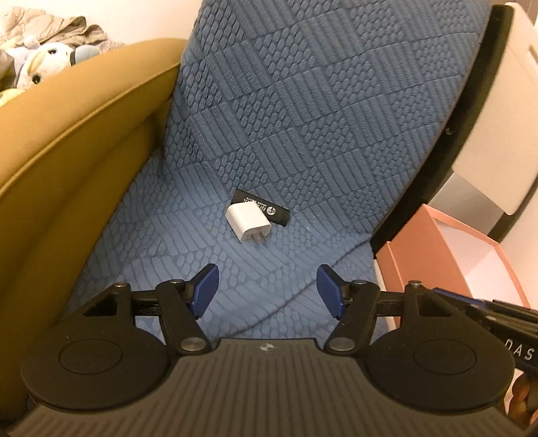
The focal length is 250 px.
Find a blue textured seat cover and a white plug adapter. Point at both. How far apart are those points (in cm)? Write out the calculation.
Blue textured seat cover: at (314, 107), depth ≈ 29.4 cm
White plug adapter: at (245, 217), depth ≈ 31.7 cm
Gap in the image plane ≈ 16.4 cm
Depth gap = 31.7 − 29.4 = 2.3 cm
Total distance = √(gap in the image plane² + depth gap²) = √(16.4² + 2.3²) = 16.6 cm
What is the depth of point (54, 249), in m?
0.150
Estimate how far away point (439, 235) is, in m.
0.274
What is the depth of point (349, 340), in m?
0.062
